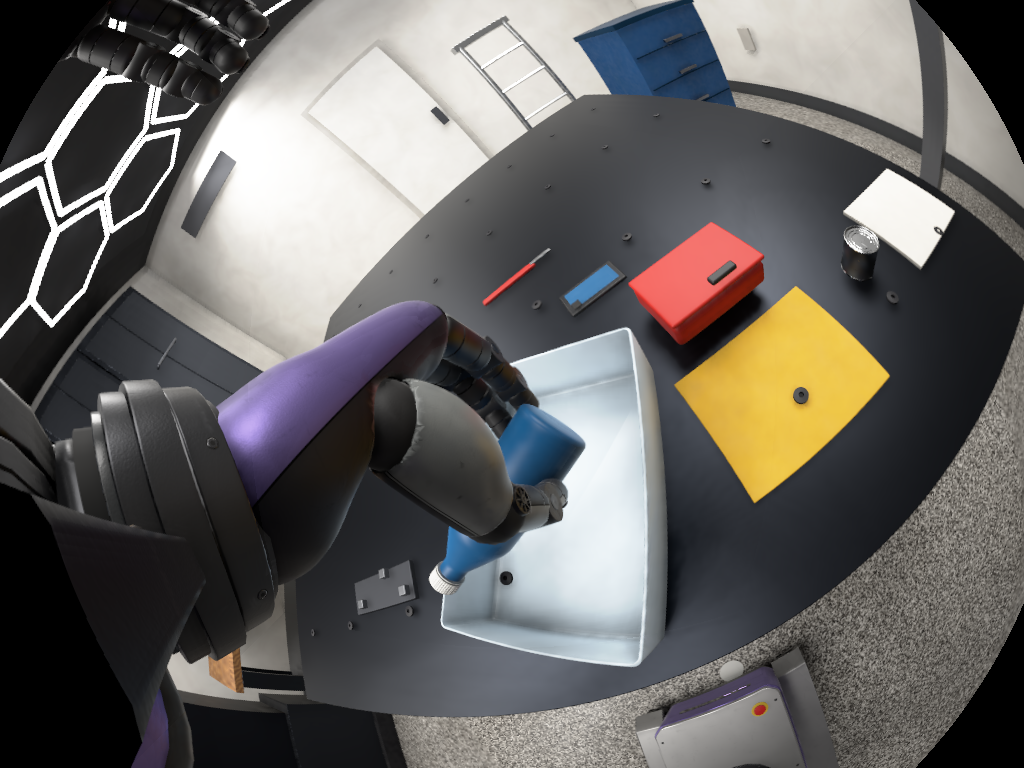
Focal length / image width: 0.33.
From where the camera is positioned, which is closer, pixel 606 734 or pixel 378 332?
pixel 378 332

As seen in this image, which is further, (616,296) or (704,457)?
(616,296)

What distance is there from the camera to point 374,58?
5.800 ft

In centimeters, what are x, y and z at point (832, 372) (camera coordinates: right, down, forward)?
(41.1, -1.5, 29.1)

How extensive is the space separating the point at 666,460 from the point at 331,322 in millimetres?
1940

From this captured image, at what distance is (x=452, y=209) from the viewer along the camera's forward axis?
54.35 inches

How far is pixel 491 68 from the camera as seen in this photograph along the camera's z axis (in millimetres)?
2182

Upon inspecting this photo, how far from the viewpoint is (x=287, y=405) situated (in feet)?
0.278

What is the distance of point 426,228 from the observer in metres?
1.469

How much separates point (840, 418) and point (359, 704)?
1034 mm

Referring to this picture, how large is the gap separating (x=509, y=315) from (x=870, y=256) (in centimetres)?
70.4

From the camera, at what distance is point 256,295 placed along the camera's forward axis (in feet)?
10.025

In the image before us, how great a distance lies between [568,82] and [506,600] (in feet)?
13.027

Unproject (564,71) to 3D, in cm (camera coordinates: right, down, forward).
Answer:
(52.9, -314.6, 231.2)

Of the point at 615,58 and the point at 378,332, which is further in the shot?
the point at 615,58

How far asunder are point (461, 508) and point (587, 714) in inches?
55.85

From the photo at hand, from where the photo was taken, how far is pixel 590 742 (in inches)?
28.79

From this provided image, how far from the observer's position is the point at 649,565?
265 millimetres

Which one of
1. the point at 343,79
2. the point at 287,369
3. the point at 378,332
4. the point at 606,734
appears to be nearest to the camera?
the point at 287,369

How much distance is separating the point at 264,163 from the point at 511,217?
3143 millimetres

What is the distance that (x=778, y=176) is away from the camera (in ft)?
1.456

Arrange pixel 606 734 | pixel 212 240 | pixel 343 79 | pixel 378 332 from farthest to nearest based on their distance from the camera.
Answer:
pixel 212 240
pixel 343 79
pixel 606 734
pixel 378 332

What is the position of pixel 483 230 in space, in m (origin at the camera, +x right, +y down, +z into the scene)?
(-0.096, -0.518, 1.050)
